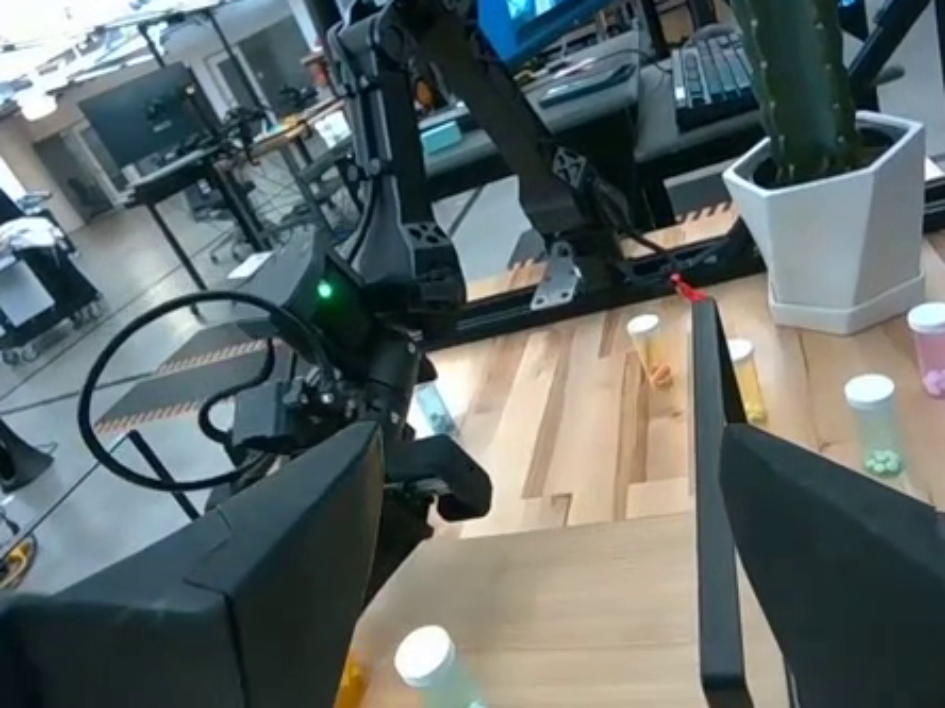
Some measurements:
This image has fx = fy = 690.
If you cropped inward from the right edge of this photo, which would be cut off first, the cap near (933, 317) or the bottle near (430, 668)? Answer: the cap
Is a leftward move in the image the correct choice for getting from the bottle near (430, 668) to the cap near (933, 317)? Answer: no
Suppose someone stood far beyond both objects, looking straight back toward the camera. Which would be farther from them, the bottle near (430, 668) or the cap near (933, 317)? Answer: the bottle
